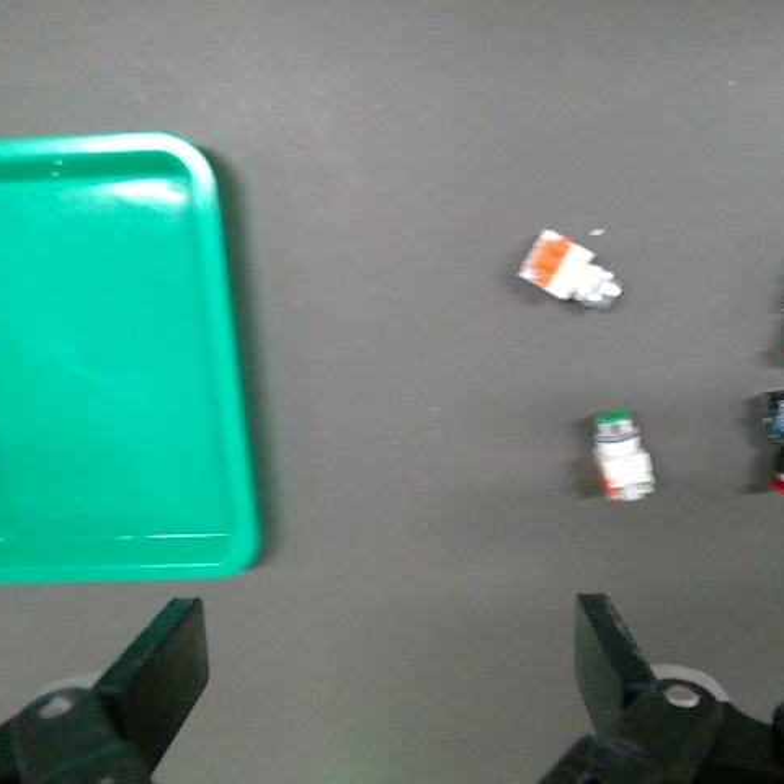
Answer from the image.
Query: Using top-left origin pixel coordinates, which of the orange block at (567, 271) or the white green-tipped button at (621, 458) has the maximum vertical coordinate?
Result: the white green-tipped button
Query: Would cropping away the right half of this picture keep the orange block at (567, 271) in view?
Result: no
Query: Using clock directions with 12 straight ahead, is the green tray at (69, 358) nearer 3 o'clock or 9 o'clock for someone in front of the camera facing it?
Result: 3 o'clock
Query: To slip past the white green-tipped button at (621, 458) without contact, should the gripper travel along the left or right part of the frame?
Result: left
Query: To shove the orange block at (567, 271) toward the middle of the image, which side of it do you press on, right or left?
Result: right
